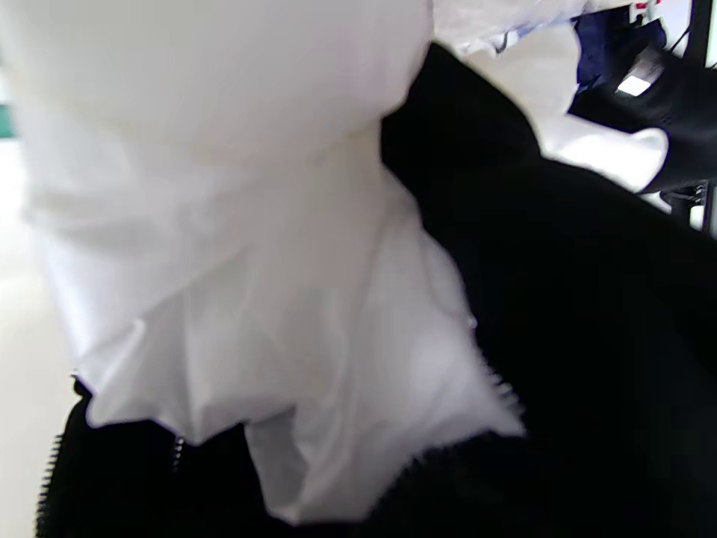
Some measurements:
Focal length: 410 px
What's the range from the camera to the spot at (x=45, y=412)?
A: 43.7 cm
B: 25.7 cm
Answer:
A
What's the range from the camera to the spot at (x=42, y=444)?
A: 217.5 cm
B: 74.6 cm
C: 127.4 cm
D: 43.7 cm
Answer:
D
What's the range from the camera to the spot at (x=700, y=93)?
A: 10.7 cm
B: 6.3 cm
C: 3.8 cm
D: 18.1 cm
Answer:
D
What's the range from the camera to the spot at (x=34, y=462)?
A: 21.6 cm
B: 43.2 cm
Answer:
B
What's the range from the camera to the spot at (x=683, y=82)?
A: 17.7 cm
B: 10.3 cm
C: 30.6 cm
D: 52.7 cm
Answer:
A
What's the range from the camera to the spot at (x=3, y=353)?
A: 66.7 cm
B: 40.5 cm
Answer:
B
